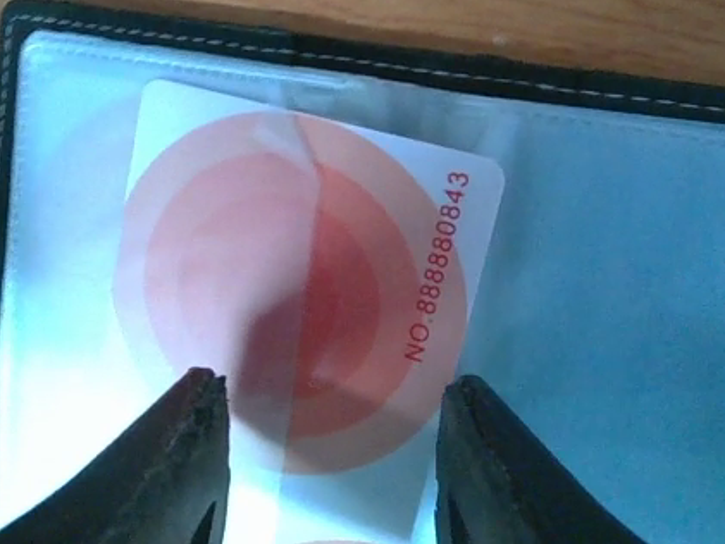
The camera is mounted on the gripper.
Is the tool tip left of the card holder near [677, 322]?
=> Yes
